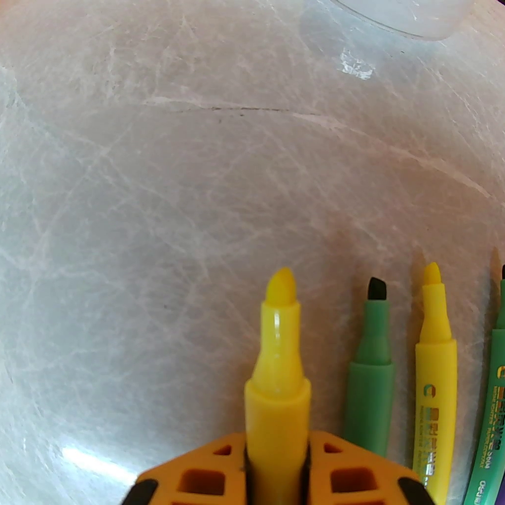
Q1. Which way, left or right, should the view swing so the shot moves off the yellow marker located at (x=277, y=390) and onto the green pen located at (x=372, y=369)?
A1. right

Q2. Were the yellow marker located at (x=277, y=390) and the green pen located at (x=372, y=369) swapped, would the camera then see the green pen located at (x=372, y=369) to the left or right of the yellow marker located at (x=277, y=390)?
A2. left

